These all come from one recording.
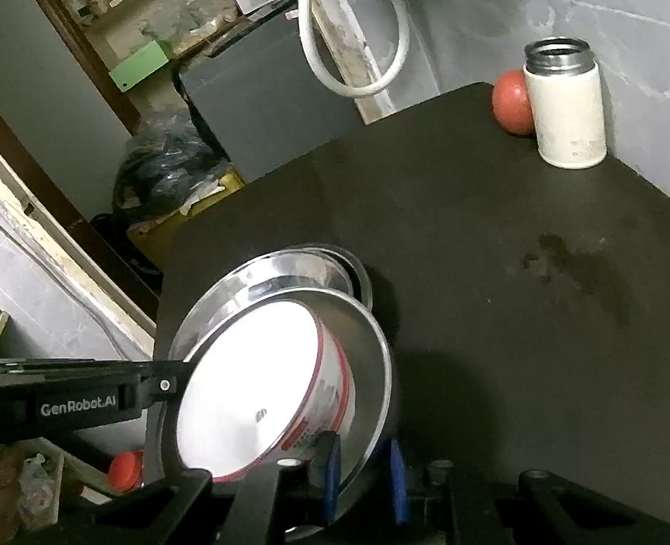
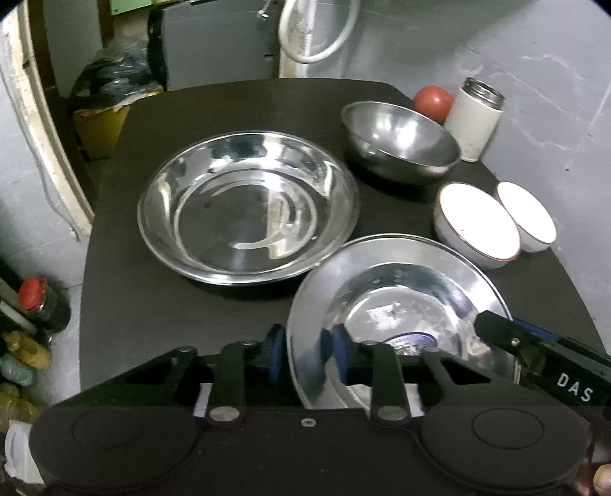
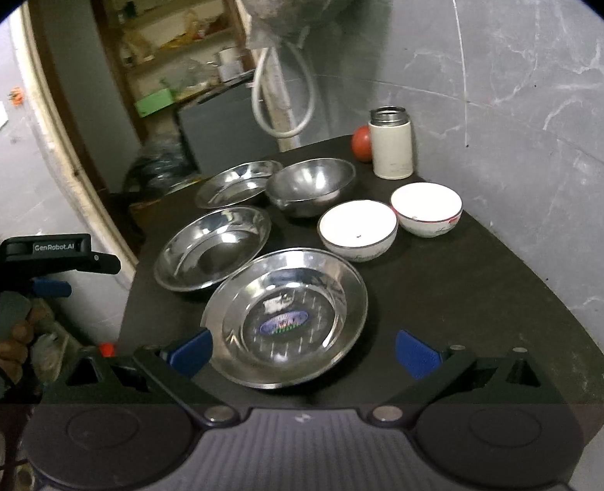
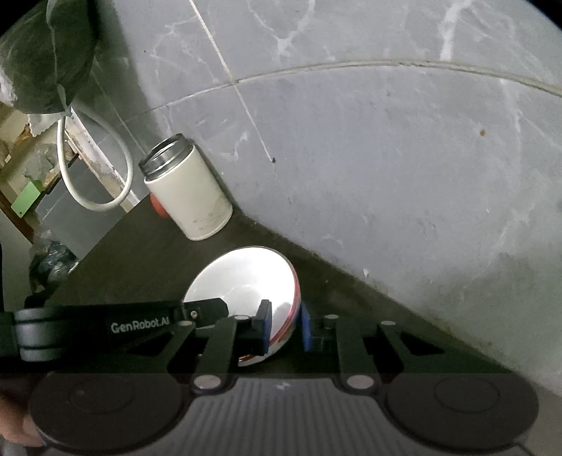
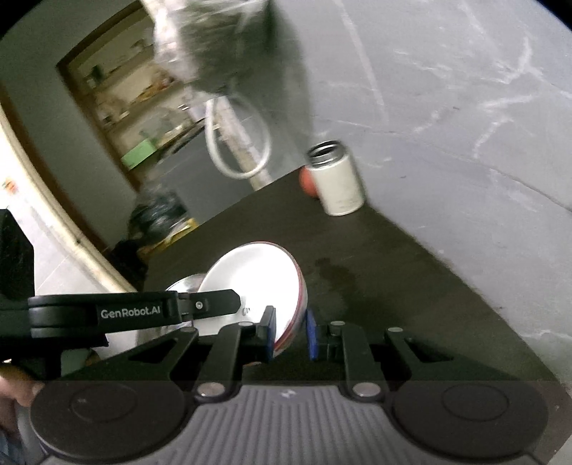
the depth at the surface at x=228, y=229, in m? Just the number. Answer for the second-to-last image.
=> 0.272
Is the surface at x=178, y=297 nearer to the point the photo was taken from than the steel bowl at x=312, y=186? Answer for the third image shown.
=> yes
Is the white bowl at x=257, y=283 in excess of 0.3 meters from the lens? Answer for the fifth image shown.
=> no
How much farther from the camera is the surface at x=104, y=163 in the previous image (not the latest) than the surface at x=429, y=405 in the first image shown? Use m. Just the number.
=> 0.303
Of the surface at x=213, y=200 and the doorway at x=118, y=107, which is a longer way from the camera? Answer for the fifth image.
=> doorway at x=118, y=107
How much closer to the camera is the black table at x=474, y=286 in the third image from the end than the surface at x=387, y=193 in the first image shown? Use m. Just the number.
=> 0.180
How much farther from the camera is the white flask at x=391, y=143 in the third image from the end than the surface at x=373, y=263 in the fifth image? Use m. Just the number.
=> 0.076
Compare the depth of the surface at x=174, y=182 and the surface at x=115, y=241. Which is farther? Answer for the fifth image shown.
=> surface at x=115, y=241
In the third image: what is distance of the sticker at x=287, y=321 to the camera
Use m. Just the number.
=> 0.271
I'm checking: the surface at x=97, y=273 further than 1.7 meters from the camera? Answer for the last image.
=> no
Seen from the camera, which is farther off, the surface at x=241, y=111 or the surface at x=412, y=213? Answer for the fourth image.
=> surface at x=241, y=111
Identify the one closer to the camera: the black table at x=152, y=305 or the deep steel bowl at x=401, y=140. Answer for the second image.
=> black table
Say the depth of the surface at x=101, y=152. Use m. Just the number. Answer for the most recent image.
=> 1.539
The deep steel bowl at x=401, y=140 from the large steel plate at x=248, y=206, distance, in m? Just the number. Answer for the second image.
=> 0.187
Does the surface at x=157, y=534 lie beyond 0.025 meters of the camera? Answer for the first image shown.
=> yes
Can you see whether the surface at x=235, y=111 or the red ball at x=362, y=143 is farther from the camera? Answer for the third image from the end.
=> surface at x=235, y=111
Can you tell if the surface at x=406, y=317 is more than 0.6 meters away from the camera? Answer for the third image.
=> no
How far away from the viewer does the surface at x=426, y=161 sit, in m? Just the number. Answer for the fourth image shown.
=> 0.078
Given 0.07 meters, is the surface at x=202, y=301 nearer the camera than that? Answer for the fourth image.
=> no
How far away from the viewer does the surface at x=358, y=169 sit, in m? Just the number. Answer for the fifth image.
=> 0.377
